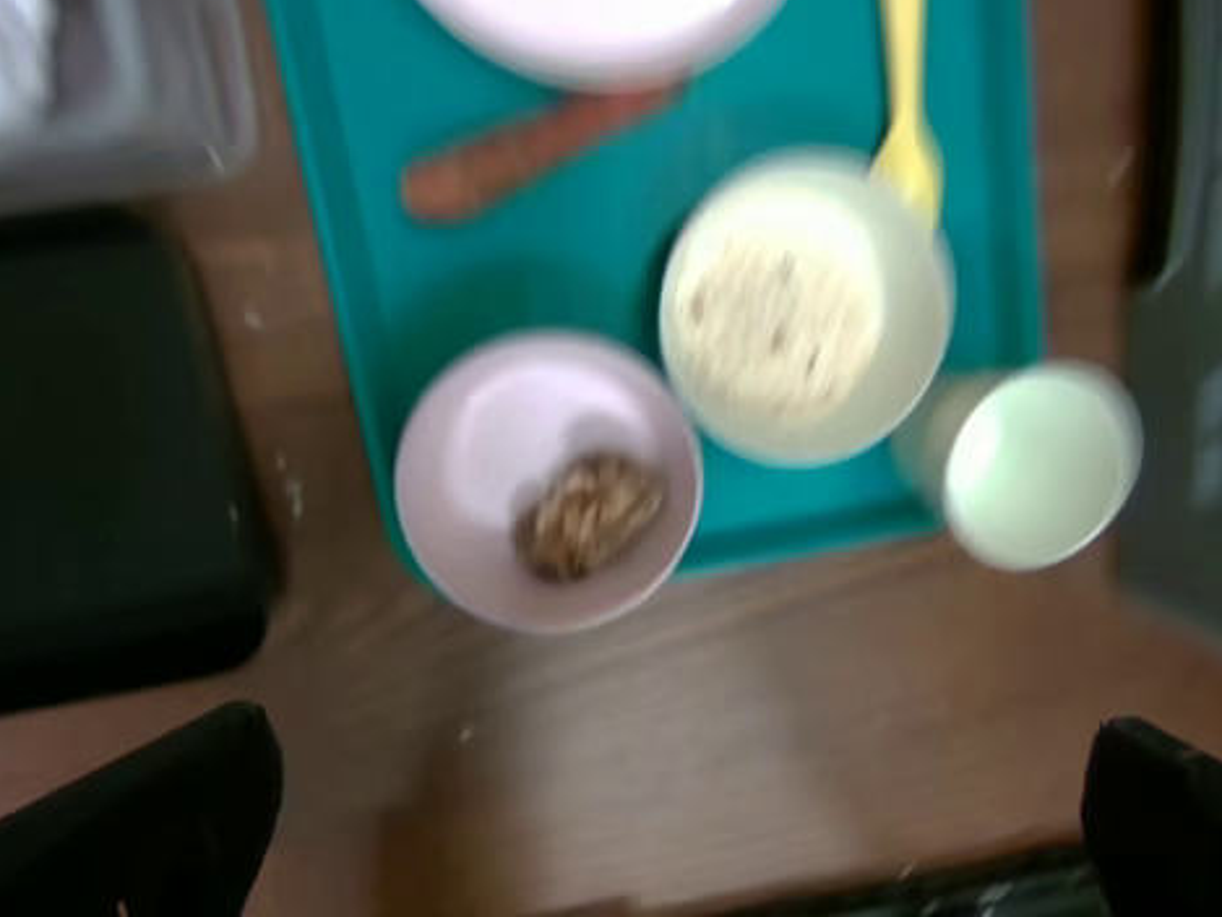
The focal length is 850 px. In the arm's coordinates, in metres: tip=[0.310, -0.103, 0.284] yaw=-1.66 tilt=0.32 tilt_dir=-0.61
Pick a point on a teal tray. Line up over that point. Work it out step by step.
Teal tray: pixel (553, 264)
Where the gripper would land: (579, 414)
Offset right in the image ≈ -0.009 m
Offset up in the image ≈ 0.062 m
Image right, in the arm's axes = (cos(yaw), sin(yaw)) = (cos(-1.66), sin(-1.66)) = (-0.089, -0.996)
Image up, in the arm's axes = (-sin(yaw), cos(yaw)) = (0.996, -0.089)
Move = offset right × image right + offset up × image up = -0.009 × (-0.089, -0.996) + 0.062 × (0.996, -0.089) = (0.063, 0.003) m
Goal = tip + move = (0.310, -0.103) + (0.063, 0.003) = (0.373, -0.100) m
Distance to move = √(0.063² + 0.003²) = 0.063 m
Lined up already (within 0.02 m)? 0.063 ≥ 0.02, so no
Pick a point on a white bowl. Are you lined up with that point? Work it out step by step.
White bowl: pixel (806, 191)
Where the gripper would land: (579, 414)
Offset right in the image ≈ 0.094 m
Offset up in the image ≈ 0.093 m
Image right, in the arm's axes = (cos(yaw), sin(yaw)) = (cos(-1.66), sin(-1.66)) = (-0.089, -0.996)
Image up, in the arm's axes = (-sin(yaw), cos(yaw)) = (0.996, -0.089)
Move = offset right × image right + offset up × image up = 0.094 × (-0.089, -0.996) + 0.093 × (0.996, -0.089) = (0.084, -0.102) m
Goal = tip + move = (0.310, -0.103) + (0.084, -0.102) = (0.394, -0.205) m
Distance to move = √(0.084² + (-0.102)²) = 0.132 m
Lined up (within 0.02 m)? 0.132 ≥ 0.02, so no
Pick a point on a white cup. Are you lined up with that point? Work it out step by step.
White cup: pixel (1014, 444)
Where the gripper would land: (579, 414)
Offset right in the image ≈ 0.168 m
Offset up in the image ≈ -0.007 m
Image right, in the arm's axes = (cos(yaw), sin(yaw)) = (cos(-1.66), sin(-1.66)) = (-0.089, -0.996)
Image up, in the arm's axes = (-sin(yaw), cos(yaw)) = (0.996, -0.089)
Move = offset right × image right + offset up × image up = 0.168 × (-0.089, -0.996) + (-0.007) × (0.996, -0.089) = (-0.022, -0.167) m
Goal = tip + move = (0.310, -0.103) + (-0.022, -0.167) = (0.288, -0.270) m
Distance to move = √((-0.022)² + (-0.167)²) = 0.168 m
Lined up (within 0.02 m)? 0.168 ≥ 0.02, so no
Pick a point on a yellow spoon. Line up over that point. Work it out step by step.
Yellow spoon: pixel (910, 160)
Where the gripper would land: (579, 414)
Offset right in the image ≈ 0.143 m
Offset up in the image ≈ 0.108 m
Image right, in the arm's axes = (cos(yaw), sin(yaw)) = (cos(-1.66), sin(-1.66)) = (-0.089, -0.996)
Image up, in the arm's axes = (-sin(yaw), cos(yaw)) = (0.996, -0.089)
Move = offset right × image right + offset up × image up = 0.143 × (-0.089, -0.996) + 0.108 × (0.996, -0.089) = (0.095, -0.152) m
Goal = tip + move = (0.310, -0.103) + (0.095, -0.152) = (0.405, -0.255) m
Distance to move = √(0.095² + (-0.152)²) = 0.179 m
Lined up already (within 0.02 m)? 0.179 ≥ 0.02, so no
